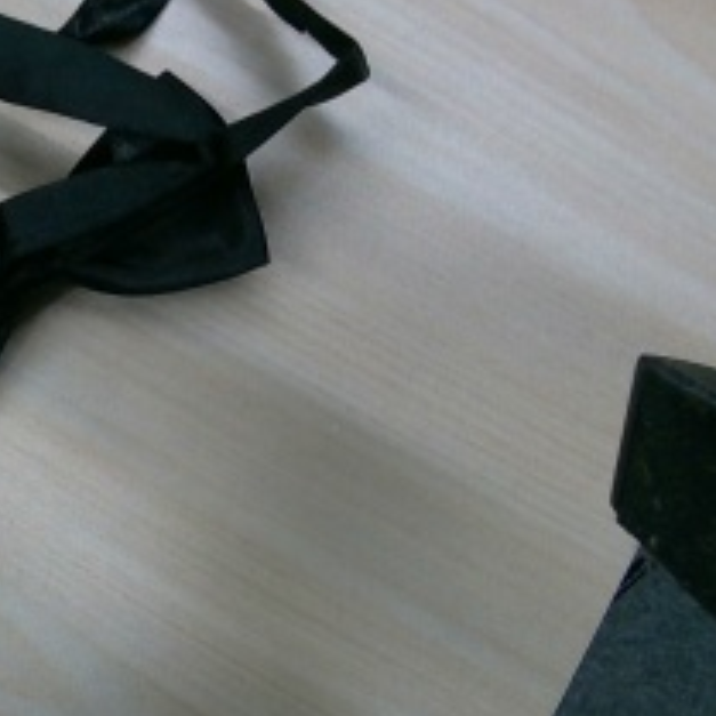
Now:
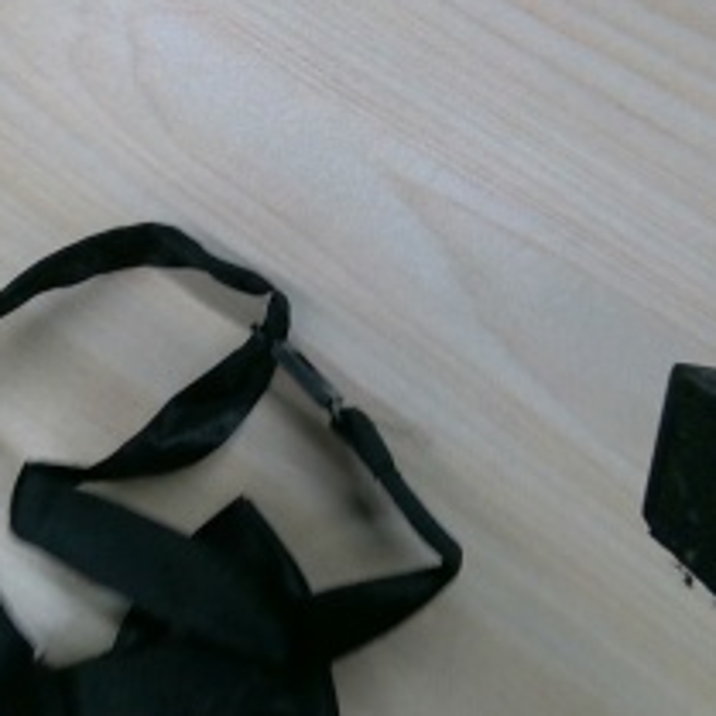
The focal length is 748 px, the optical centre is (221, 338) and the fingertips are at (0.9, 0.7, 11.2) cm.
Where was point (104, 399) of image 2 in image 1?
[24, 8]
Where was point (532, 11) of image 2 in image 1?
out of view
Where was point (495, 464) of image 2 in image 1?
[404, 31]
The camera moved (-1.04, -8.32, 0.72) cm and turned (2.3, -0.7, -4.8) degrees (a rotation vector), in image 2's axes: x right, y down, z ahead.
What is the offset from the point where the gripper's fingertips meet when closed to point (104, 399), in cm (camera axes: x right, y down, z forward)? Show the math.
Same point in image 1: (24, 8)
Lens distortion: small
With the camera's turn undone = (24, 8) rotated by (-2.3, 0.7, 4.8) degrees = (63, 30)
Parallax in y = 30 - 399 = -369 px
Pixels from centre = 30 - 338 = -308 px
Depth = (focal length × move down - pixels from centre × move ahead) / parallax = (748 × (-8.32) - (-308) × 0.72) / (-369) = (-6223.36 - (-221.76)) / (-369) = -6001.6 / (-369) = 16.3 cm
Right of the camera = (x - centre x) × depth / focal length = (104 - 221) × 16.3 / 748 = -2.5 cm
Down from the camera = (y - centre y) × depth / focal length = (399 - 338) × 16.3 / 748 = 1.3 cm
Offset = (right, down, depth) - fingertips = (-2.5, 1.3, 16.3) - (0.9, 0.7, 11.2) = (-3.4, 0.6, 5.1) cm
Between the fingers? no
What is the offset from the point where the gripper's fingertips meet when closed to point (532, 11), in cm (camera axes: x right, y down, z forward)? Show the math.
Same point in image 1: out of view, so can't triangulate
Estimated depth ≈ 16.9 cm
Right of the camera = (x - centre x) × depth / focal length = (532 - 221) × 16.9 / 748 = 7.0 cm
Down from the camera = (y - centre y) × depth / focal length = (11 - 338) × 16.9 / 748 = -7.4 cm
Offset = (right, down, depth) - fingertips = (7.0, -7.4, 16.9) - (0.9, 0.7, 11.2) = (6.1, -8.1, 5.7) cm
Between the fingers? no
